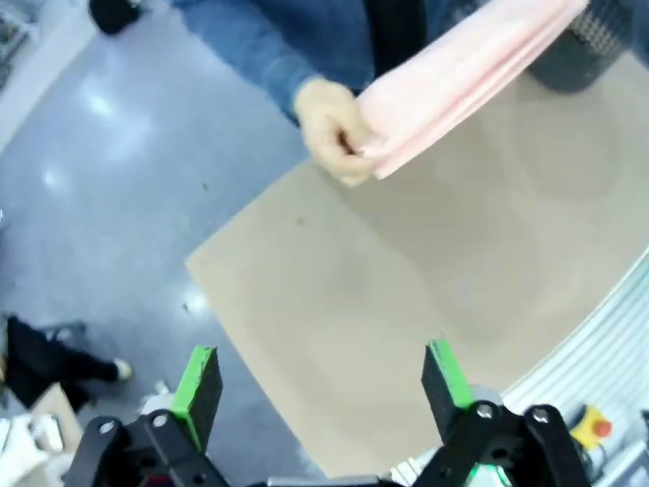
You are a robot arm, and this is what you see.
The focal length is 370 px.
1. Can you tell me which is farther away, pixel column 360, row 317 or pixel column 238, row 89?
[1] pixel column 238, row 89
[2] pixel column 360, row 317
[1] pixel column 238, row 89
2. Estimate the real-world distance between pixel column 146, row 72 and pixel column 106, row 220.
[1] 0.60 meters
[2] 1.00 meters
[2] 1.00 meters
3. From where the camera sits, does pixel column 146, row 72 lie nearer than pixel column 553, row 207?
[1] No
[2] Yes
[1] No
